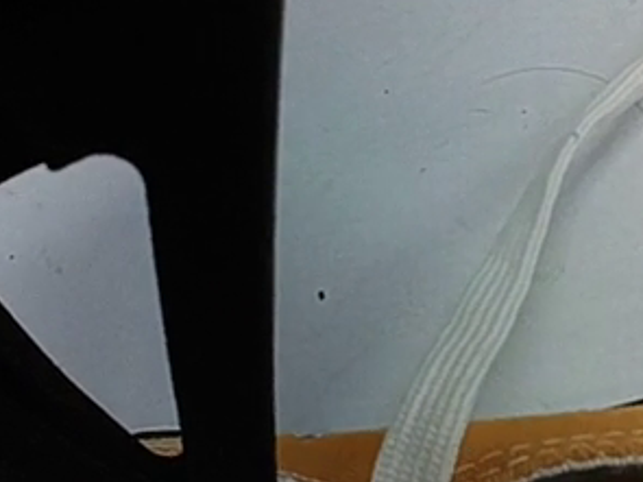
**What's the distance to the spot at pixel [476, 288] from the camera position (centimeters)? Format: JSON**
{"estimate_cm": 16.9}

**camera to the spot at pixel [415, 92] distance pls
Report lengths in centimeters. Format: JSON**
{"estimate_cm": 20.3}

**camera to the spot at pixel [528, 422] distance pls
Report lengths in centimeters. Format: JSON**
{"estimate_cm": 10.1}

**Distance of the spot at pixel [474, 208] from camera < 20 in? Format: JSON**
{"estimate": true}

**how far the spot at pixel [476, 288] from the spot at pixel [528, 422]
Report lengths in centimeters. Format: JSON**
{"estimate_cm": 7.0}

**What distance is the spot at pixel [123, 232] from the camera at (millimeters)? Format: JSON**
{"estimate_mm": 259}

